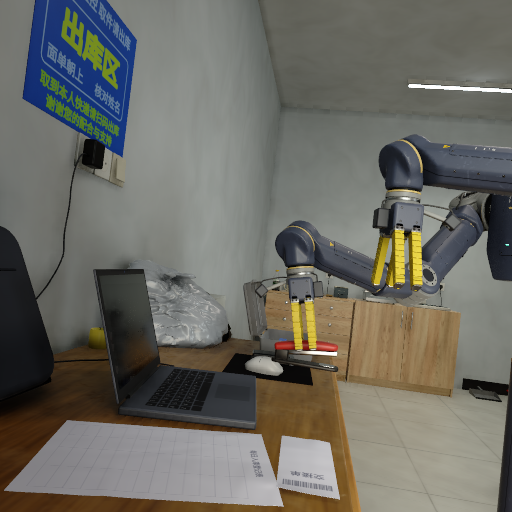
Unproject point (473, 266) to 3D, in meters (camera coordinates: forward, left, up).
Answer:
(4.751, -2.317, -0.112)

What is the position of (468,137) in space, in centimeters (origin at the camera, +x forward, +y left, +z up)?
(481.6, -229.5, 128.0)

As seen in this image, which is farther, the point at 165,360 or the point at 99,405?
the point at 165,360

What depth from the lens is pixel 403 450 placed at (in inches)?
109.20

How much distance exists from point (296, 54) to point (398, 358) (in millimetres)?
2975

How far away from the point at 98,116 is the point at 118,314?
638mm

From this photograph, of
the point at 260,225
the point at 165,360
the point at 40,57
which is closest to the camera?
the point at 40,57

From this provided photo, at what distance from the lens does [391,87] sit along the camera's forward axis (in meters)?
4.292

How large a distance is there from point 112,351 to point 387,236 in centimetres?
53.8

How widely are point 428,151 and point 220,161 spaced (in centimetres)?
188.9

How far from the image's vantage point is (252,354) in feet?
4.183

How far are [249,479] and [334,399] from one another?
44.7 cm

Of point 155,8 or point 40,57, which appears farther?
point 155,8

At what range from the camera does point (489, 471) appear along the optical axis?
8.516 ft

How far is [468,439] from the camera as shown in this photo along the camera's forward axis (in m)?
3.121

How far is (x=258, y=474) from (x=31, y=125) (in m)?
0.809

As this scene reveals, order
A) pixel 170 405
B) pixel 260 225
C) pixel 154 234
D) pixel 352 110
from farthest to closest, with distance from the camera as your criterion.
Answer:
pixel 352 110 → pixel 260 225 → pixel 154 234 → pixel 170 405

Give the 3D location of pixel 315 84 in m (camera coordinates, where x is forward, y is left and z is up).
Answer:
(4.417, -0.589, 1.699)

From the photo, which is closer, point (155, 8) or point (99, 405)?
point (99, 405)

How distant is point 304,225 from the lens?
1.011m

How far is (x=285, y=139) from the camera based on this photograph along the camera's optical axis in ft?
16.690

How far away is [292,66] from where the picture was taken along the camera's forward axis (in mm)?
4088

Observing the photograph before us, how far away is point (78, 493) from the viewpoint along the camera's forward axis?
475mm
